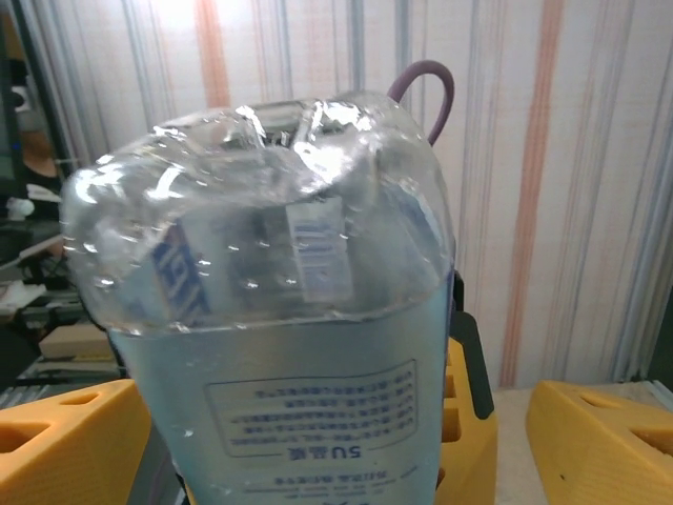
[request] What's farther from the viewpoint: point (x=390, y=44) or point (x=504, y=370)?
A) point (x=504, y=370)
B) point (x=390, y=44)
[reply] A
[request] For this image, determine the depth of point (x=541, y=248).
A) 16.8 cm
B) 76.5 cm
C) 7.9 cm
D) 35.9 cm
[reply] B
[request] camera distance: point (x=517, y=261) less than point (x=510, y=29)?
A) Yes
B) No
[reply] B
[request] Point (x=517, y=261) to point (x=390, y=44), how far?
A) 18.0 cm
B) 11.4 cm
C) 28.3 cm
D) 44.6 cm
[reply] D
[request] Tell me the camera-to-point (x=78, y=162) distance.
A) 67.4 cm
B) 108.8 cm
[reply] A
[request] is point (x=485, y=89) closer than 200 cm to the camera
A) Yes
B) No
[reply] A
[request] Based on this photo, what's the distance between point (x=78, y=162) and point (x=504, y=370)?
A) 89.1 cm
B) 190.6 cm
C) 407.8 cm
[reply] A
